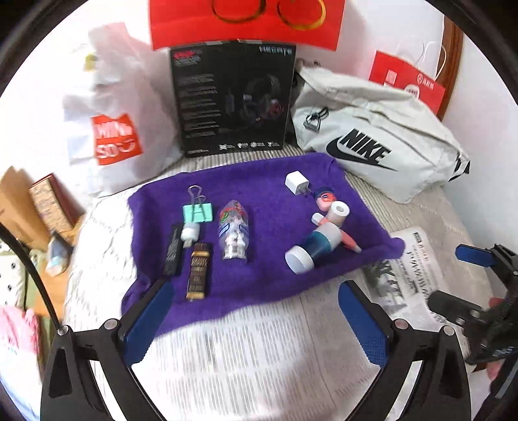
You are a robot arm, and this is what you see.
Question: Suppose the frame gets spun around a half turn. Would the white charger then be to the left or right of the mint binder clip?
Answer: Left.

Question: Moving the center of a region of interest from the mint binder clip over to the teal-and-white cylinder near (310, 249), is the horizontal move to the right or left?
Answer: Right.

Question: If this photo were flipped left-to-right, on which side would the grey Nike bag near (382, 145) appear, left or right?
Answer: Left.

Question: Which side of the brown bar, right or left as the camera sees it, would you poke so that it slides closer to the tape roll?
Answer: Left.

